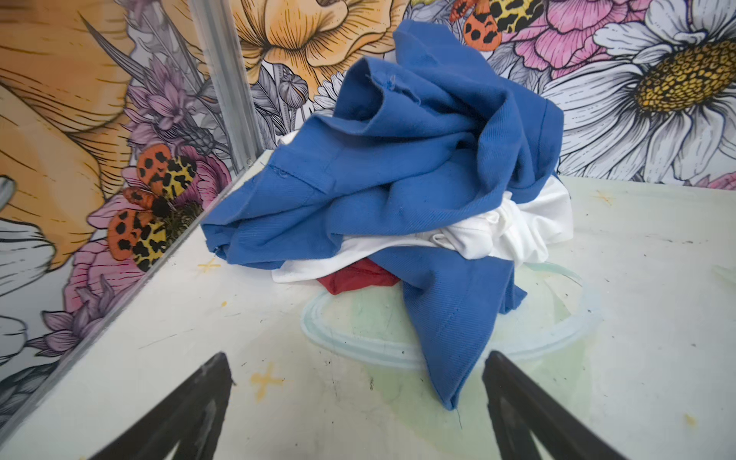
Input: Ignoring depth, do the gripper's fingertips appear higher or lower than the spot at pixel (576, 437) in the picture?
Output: The gripper's fingertips are higher in the picture.
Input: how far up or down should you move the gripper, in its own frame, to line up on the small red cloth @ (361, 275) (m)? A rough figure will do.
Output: Go 0.06 meters down.
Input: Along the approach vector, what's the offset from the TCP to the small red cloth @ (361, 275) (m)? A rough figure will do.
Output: About 0.13 meters, forward only.
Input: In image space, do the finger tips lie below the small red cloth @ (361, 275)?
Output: Yes.
